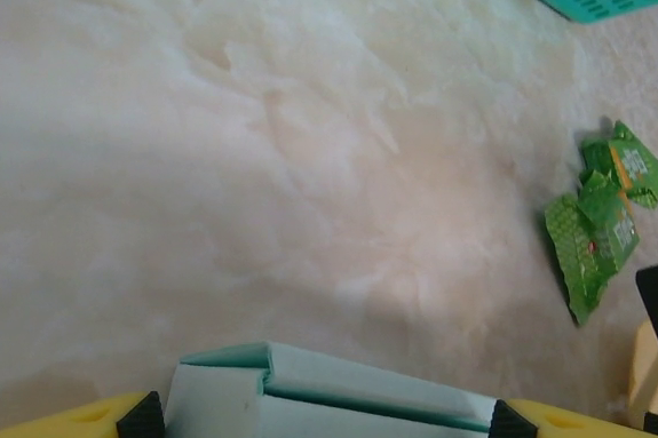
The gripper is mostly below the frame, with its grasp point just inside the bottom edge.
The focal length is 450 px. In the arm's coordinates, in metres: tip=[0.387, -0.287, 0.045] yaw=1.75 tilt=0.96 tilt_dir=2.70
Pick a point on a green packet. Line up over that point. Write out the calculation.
Green packet: pixel (620, 157)
Going straight down, the gripper lands at: (328, 419)
Gap right in the image ≈ 0.229 m
Gap up in the image ≈ 0.138 m
Image right, in the arm's axes = (cos(yaw), sin(yaw)) = (cos(1.75), sin(1.75)) = (-0.178, 0.984)
Image up, in the arm's axes = (-sin(yaw), cos(yaw)) = (-0.984, -0.178)
Move = gap right × image right + gap up × image up = 0.229 × (-0.178, 0.984) + 0.138 × (-0.984, -0.178) = (-0.177, 0.201) m
New position = tip + move = (0.387, -0.287) + (-0.177, 0.201) = (0.210, -0.086) m
Distance to move = √((-0.177)² + 0.201²) = 0.268 m
Lined up already (within 0.02 m)? 0.268 ≥ 0.02, so no
